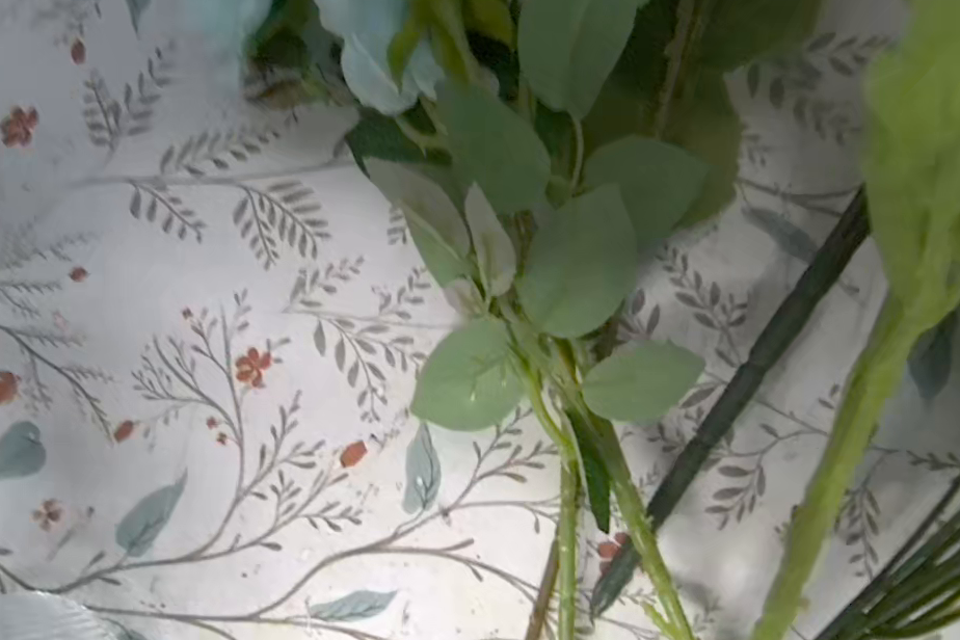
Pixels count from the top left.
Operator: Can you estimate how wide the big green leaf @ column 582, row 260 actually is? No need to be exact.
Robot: 3 cm
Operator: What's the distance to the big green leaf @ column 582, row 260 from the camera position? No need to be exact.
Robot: 20 cm
